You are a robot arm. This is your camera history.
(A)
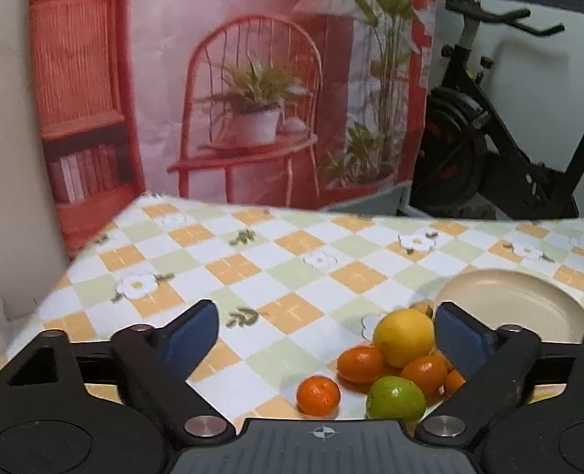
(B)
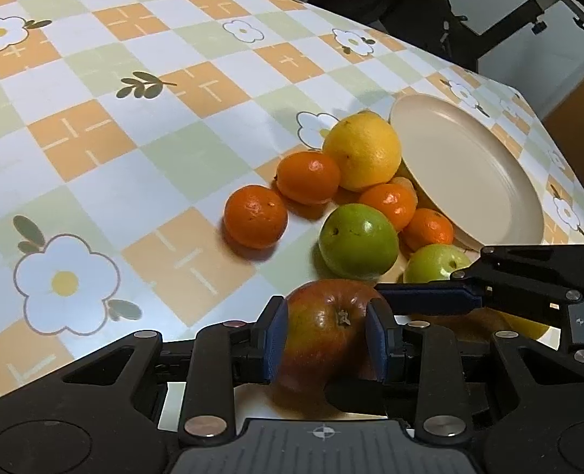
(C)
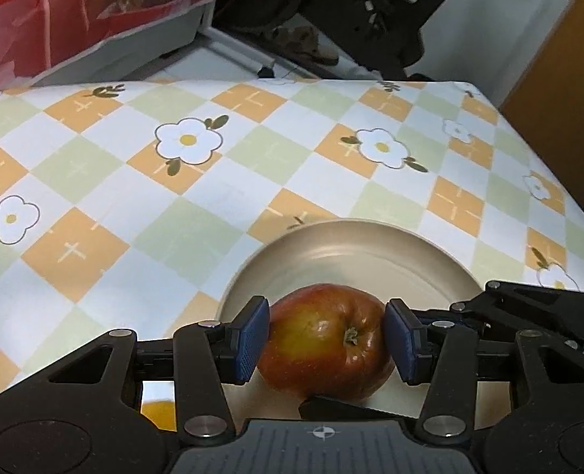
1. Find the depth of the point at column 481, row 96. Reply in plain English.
I'd say 51.4 cm.
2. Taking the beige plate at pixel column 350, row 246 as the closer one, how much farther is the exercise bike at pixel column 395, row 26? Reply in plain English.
That's about 71.5 cm.
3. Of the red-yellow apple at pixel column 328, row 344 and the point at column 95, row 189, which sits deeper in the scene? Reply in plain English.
Probably the point at column 95, row 189.
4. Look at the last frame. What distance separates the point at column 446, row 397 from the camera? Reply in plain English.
I'd estimate 6.8 cm.
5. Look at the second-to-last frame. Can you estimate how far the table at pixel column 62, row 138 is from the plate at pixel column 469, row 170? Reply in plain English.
Best guess: 36.2 cm.
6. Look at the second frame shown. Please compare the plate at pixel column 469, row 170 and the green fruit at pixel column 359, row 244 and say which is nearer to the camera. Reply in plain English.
The closer one is the green fruit.
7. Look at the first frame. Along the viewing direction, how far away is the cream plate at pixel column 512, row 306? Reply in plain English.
I'd estimate 42.5 cm.
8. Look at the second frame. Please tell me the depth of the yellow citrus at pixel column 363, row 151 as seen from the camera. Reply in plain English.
That's 25.9 cm.
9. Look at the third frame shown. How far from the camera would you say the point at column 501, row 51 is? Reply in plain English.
It's 110.4 cm away.
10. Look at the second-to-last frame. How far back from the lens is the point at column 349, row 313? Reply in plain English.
Roughly 16.0 cm.
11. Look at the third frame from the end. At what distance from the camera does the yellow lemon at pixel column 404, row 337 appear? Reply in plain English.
Estimated at 34.2 cm.
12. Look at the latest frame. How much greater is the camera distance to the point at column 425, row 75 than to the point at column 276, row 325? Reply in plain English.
by 113.1 cm
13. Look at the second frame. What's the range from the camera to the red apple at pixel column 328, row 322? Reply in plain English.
Estimated at 15.7 cm.
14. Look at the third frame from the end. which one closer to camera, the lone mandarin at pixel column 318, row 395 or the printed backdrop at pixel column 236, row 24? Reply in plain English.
The lone mandarin, I think.
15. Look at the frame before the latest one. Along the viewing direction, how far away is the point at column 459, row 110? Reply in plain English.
Somewhere near 40.4 cm.
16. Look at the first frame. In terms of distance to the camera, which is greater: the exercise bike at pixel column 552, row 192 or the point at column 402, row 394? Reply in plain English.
The exercise bike at pixel column 552, row 192 lies farther out.
